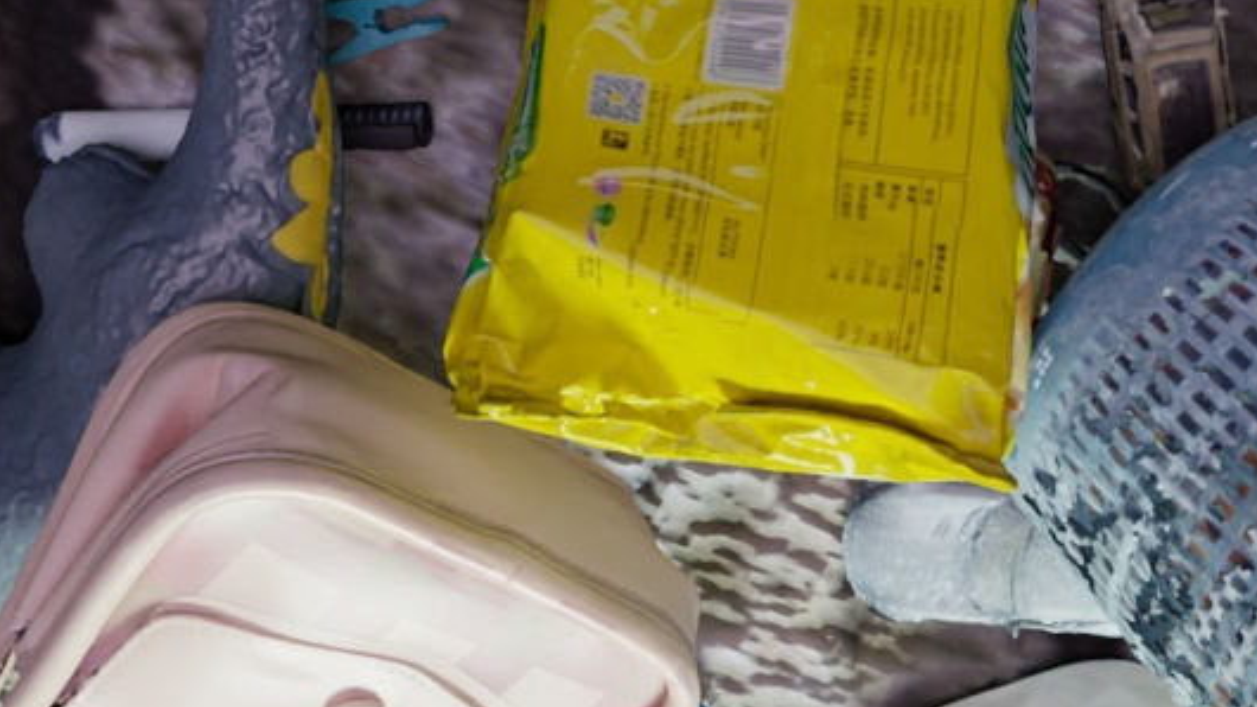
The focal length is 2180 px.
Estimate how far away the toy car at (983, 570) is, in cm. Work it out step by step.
Endpoints: (843, 565), (1087, 585)
Actual span ≈ 8.4 cm
Span in pixels = √((1087 − 843)² + (585 − 565)²) = 245 px
Depth = focal length × actual span ÷ span in pixels = 2180 × 8.4 ÷ 245 = 74.7 cm
